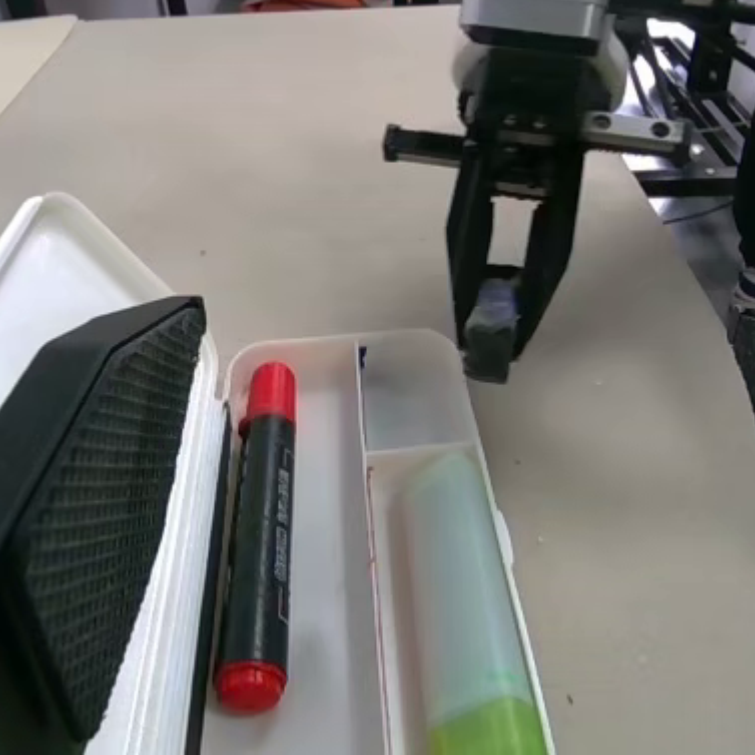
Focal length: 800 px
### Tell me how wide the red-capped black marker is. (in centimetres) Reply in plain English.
The red-capped black marker: about 1.7 cm.

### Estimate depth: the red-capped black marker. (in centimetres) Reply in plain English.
Approximately 20.7 cm.

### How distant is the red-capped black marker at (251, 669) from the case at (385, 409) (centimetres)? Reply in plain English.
approx 10.5 cm

